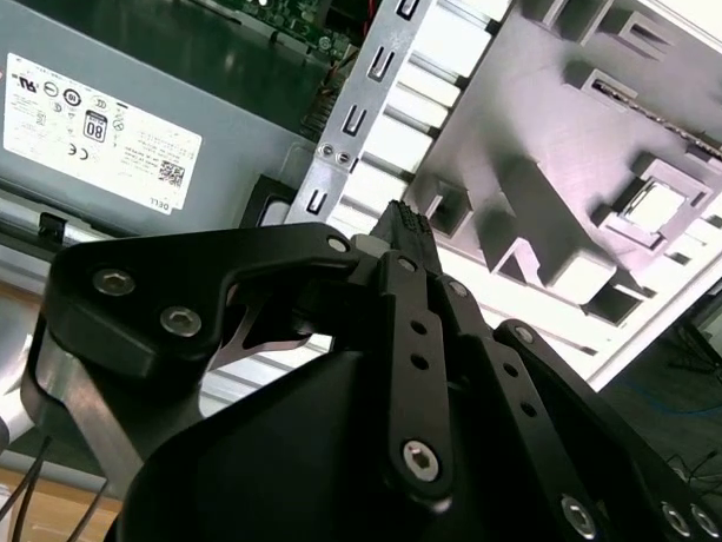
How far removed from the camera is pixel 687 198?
1.137 ft

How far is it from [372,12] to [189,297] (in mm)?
128

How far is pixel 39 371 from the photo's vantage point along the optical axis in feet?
0.269

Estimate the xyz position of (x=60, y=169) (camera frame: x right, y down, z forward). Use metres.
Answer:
(-0.132, -0.045, 0.203)

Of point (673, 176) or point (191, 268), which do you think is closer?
point (191, 268)

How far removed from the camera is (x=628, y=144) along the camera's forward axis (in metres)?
0.337

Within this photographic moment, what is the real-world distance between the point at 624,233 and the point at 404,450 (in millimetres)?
371

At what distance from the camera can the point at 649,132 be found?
33.2 cm

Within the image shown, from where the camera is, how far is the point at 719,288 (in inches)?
48.53

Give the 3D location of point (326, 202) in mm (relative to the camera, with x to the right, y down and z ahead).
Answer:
(-14, -28, 192)

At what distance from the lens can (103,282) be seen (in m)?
0.076

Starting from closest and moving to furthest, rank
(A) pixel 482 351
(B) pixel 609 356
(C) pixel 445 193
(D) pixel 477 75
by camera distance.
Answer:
(A) pixel 482 351 < (D) pixel 477 75 < (C) pixel 445 193 < (B) pixel 609 356

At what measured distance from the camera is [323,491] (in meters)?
0.062

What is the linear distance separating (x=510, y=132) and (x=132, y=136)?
25.5 cm

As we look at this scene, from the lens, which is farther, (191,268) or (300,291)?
(300,291)

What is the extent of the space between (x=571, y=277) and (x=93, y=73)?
23.5cm

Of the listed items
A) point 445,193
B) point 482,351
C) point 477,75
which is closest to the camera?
point 482,351

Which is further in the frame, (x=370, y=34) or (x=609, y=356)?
(x=609, y=356)

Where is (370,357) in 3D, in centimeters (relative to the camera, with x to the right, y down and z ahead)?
(0.2, 1.7, 9.2)

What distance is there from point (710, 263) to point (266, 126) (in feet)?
1.327

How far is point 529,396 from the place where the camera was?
0.088 m

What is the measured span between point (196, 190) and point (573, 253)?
0.183 meters

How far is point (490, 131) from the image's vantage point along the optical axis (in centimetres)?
33.8
